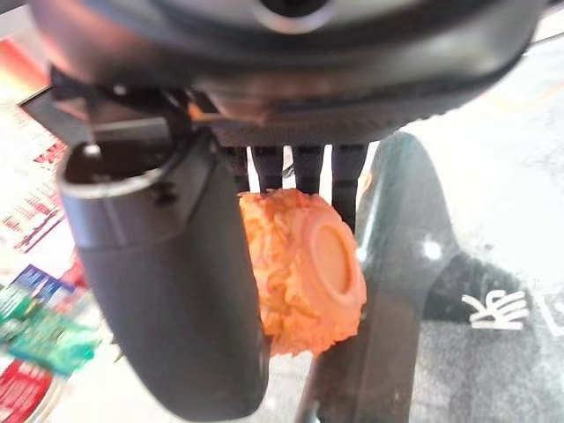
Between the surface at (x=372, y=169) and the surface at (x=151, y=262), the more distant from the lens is the surface at (x=372, y=169).
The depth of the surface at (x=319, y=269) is 9.6 cm.
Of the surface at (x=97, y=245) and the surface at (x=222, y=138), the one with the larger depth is the surface at (x=222, y=138).
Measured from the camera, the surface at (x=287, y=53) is 4.2 cm away.
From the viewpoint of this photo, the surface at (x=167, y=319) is 5.2 cm away.
